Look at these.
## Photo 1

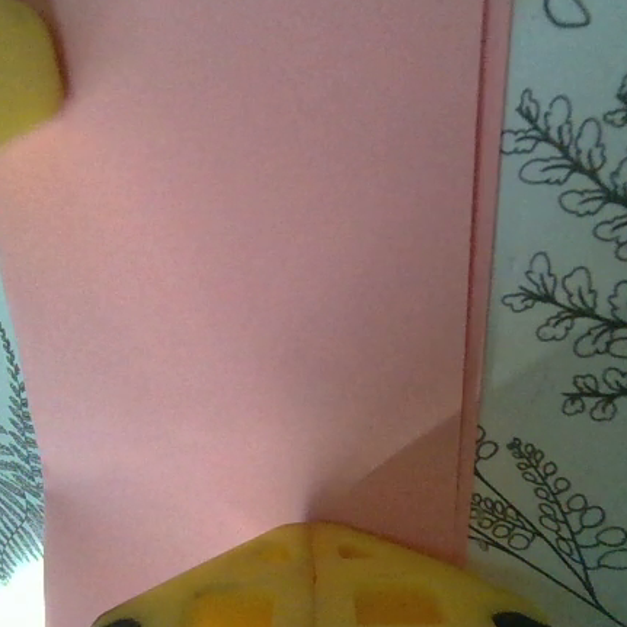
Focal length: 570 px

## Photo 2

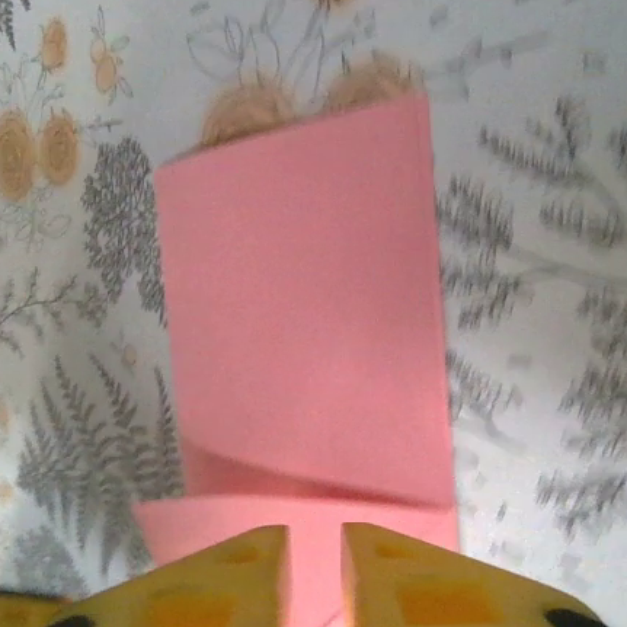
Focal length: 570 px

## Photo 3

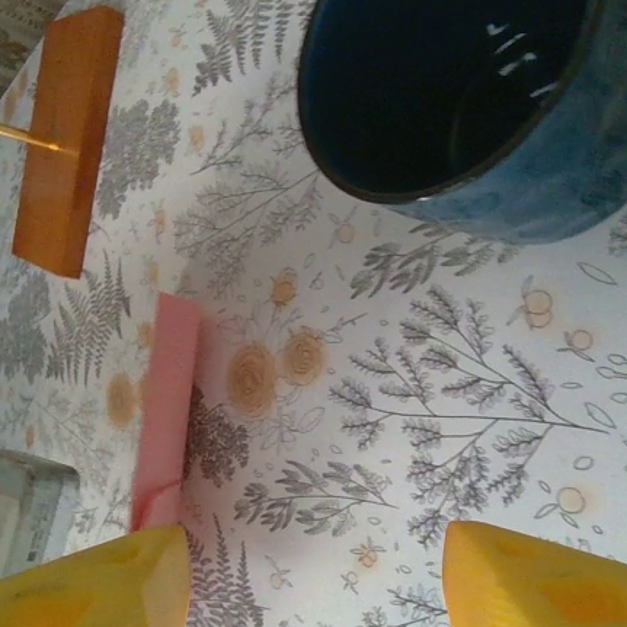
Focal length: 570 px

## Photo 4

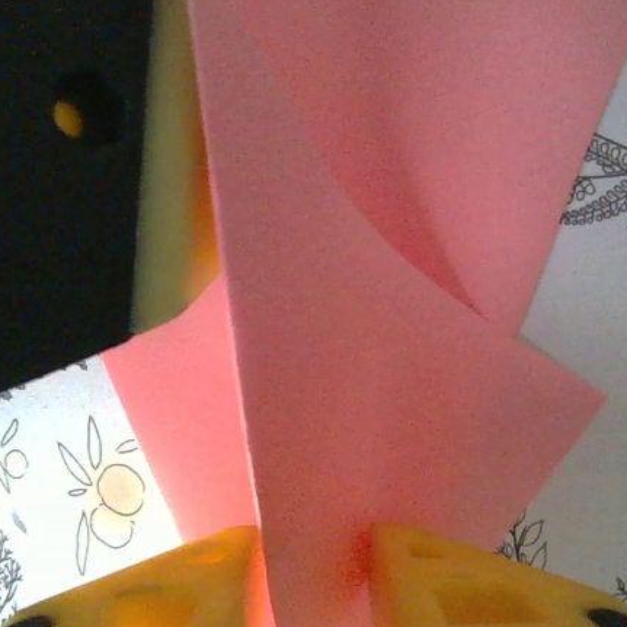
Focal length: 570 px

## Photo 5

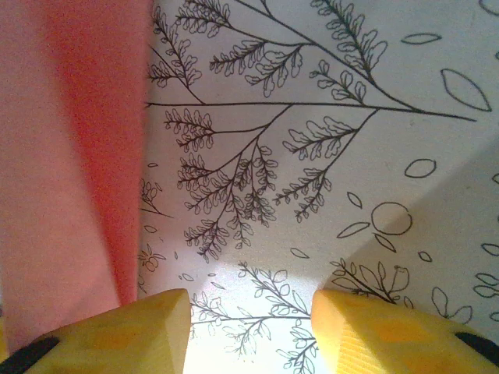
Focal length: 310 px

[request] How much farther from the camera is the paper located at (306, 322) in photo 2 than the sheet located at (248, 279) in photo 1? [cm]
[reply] 7.8 centimeters
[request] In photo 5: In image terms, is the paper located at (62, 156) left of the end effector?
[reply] yes
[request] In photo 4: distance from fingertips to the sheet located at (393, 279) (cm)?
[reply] around 4.6 centimeters
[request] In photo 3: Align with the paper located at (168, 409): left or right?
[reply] left
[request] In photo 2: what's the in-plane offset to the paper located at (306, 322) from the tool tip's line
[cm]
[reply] left 0.2 centimeters and up 0.8 centimeters
